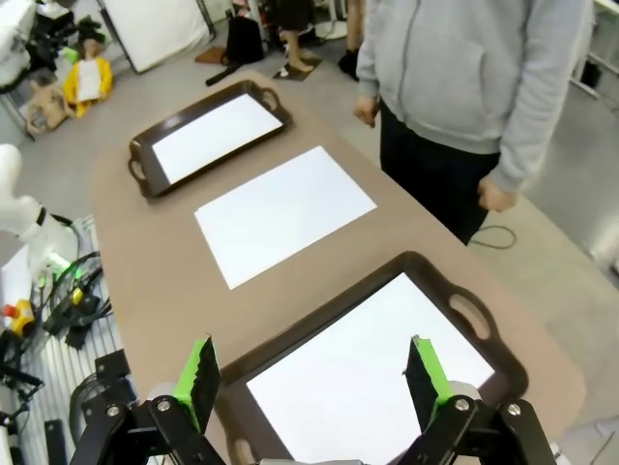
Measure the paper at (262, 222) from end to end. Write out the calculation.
True size ≈ 30.3 cm
Opposite edges: (212, 251), (347, 174)
Size in the image = √((347 - 212)² + (251 - 174)²) = 155 px
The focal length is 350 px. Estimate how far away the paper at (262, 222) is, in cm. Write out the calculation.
Depth = focal length × true size / size in the image = 350 × 30.3 / 155 = 68.4 cm
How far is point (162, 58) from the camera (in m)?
3.332
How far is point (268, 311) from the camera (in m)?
0.552
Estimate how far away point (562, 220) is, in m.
1.542
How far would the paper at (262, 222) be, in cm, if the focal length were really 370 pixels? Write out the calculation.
Depth = focal length × true size / size in the image = 370 × 30.3 / 155 = 72.3 cm
